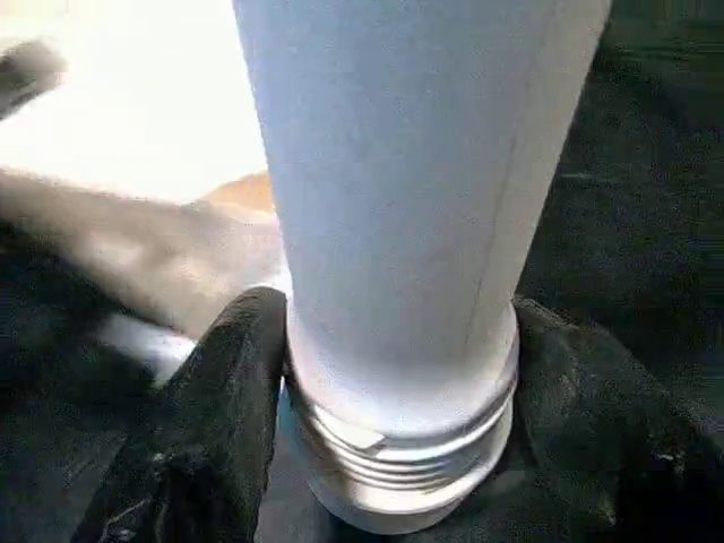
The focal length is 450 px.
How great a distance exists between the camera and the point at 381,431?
0.084m

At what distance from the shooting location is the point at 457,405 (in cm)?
8.2

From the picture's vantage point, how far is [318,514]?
0.126 m

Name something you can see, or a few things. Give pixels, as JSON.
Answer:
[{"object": "leg", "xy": [396, 192]}]

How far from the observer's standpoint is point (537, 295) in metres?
0.174

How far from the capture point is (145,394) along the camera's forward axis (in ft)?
0.480
